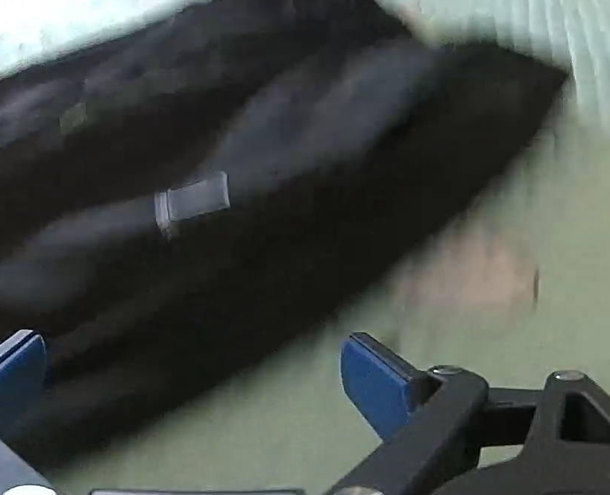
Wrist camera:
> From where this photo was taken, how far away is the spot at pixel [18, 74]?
0.56 metres
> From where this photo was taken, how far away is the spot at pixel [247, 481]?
0.18 metres
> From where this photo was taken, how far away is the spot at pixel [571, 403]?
0.09 metres
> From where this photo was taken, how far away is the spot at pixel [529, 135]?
0.29 metres
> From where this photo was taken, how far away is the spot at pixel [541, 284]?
0.22 metres
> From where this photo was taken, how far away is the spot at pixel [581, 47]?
0.35 metres
